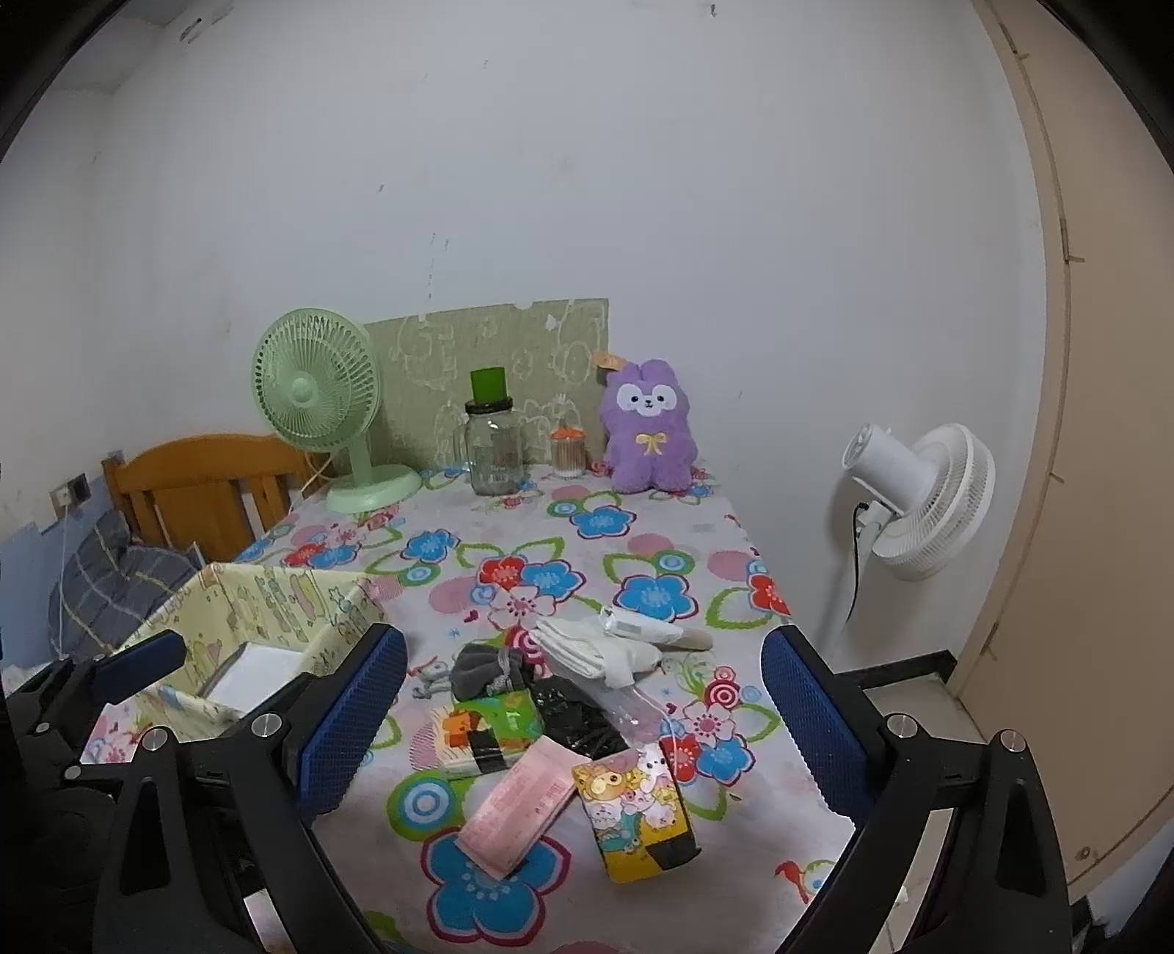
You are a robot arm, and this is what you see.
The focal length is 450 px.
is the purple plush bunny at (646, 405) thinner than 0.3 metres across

yes

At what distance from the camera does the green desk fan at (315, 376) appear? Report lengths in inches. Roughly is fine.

20

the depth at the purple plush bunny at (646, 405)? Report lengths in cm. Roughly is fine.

66

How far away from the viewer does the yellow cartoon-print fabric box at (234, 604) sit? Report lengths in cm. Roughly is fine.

32

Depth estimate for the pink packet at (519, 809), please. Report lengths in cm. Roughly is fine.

21

